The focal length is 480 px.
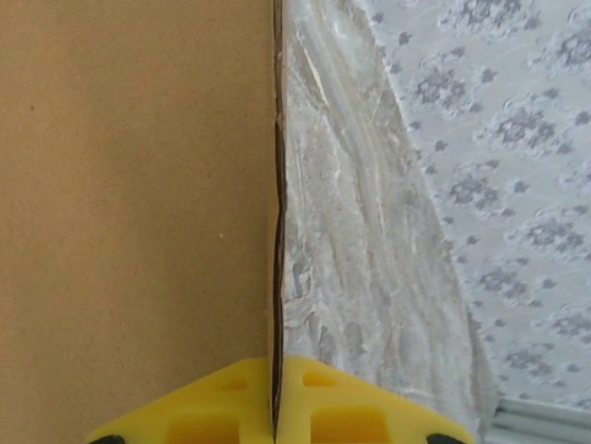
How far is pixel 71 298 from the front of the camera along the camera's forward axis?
0.15 meters

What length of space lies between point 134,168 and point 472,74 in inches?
15.36

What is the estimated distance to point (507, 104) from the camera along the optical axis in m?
0.45

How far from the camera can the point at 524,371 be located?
1.964 ft

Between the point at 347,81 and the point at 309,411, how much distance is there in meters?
0.38

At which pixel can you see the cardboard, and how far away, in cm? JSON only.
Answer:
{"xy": [97, 151], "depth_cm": 15.2}

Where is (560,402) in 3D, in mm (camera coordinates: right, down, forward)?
(315, 215, 594)

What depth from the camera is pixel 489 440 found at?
62.9 cm

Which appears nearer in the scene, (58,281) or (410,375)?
(58,281)

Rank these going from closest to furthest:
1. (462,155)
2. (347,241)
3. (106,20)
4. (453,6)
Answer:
(106,20) → (347,241) → (453,6) → (462,155)

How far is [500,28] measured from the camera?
41.6 cm

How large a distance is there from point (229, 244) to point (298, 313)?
0.740ft

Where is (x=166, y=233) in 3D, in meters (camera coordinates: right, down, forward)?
(-0.038, 0.003, 0.140)

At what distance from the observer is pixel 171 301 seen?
0.14 m

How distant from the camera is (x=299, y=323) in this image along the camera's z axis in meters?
0.35

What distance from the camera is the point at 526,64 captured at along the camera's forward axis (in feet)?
1.38

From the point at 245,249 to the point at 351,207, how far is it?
0.28 meters

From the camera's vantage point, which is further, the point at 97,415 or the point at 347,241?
the point at 347,241
